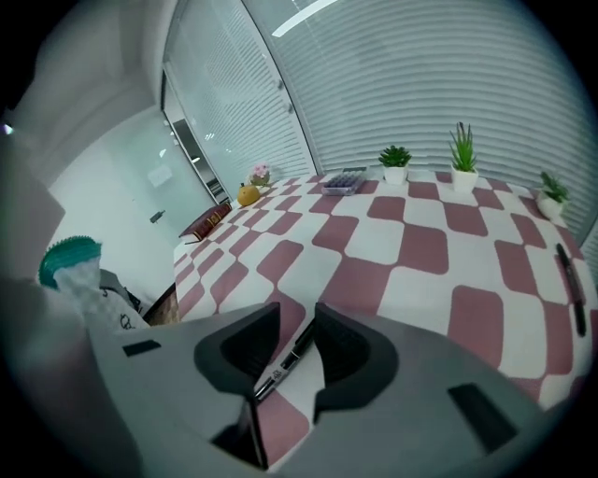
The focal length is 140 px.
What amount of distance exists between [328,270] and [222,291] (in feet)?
0.607

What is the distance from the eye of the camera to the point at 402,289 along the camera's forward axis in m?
0.125

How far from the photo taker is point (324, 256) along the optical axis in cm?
20.3

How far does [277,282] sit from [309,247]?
0.244ft

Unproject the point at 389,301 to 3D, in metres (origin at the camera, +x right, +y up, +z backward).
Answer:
(0.092, -0.067, -0.123)

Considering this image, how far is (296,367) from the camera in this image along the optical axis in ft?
0.352

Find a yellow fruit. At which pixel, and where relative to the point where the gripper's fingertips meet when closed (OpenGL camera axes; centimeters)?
(248, 195), offset (-19.3, 21.0, -41.3)

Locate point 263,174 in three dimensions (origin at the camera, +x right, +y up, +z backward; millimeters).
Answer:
(-168, 285, -608)

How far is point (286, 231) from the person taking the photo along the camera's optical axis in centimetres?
29.4

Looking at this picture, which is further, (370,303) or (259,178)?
(259,178)

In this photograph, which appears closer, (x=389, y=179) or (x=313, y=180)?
(x=389, y=179)

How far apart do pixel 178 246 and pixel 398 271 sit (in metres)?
0.775

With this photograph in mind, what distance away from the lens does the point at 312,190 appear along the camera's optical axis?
41.3 cm

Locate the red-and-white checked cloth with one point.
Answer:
(421,248)

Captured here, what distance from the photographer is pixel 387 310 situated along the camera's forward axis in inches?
4.61

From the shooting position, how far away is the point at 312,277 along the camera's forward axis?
18.2 centimetres

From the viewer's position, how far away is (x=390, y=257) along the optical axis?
15.9 cm

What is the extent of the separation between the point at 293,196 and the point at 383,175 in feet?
0.885

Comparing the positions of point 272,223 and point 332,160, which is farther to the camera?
point 332,160

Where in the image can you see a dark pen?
[290, 356]

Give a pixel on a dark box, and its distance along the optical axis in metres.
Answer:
(343, 180), 0.324 metres
